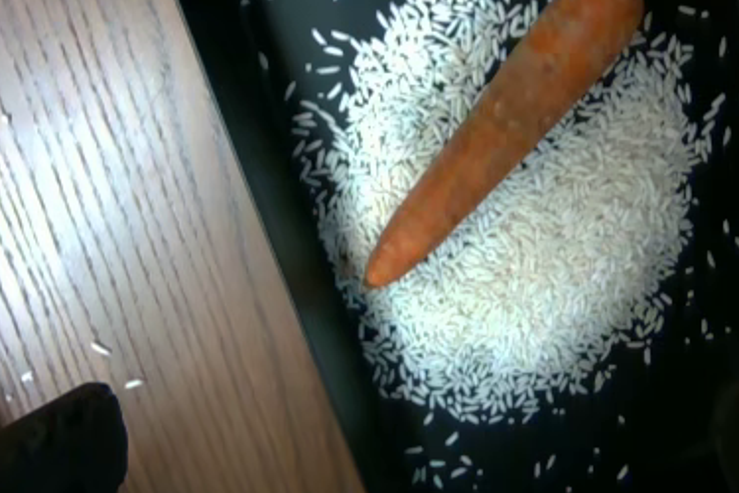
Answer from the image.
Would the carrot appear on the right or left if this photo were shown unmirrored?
right
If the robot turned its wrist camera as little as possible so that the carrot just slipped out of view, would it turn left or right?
left
